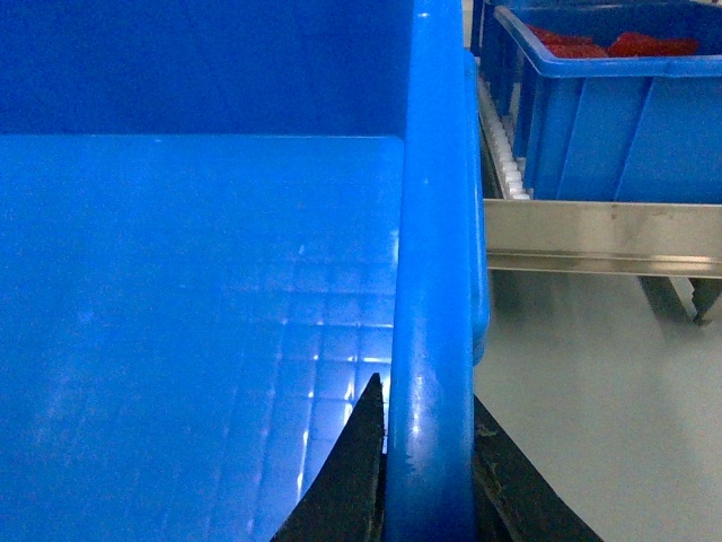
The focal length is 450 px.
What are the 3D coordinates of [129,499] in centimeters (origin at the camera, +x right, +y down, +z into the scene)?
(-11.9, 10.9, 22.1)

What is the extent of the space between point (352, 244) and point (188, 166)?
0.426 ft

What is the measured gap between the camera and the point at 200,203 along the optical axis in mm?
299

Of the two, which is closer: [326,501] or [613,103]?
[326,501]

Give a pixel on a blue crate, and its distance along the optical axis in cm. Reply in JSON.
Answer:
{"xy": [609, 125], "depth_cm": 47.2}

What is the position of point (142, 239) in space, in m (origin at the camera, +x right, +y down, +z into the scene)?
(-0.145, -0.025, 0.288)

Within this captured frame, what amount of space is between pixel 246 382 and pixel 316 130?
0.170 meters

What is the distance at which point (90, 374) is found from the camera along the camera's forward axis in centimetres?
25.8

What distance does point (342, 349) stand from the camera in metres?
0.250

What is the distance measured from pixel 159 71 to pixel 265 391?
0.214 metres

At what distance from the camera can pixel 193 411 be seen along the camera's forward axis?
0.245m

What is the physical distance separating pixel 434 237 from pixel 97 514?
227 mm

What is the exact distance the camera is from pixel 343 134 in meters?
0.305

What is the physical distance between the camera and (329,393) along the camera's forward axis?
0.779 feet

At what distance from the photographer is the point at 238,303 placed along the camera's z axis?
26.6 centimetres

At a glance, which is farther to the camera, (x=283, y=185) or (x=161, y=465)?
(x=283, y=185)

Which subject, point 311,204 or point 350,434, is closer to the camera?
point 350,434

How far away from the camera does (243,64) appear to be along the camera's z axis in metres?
0.279
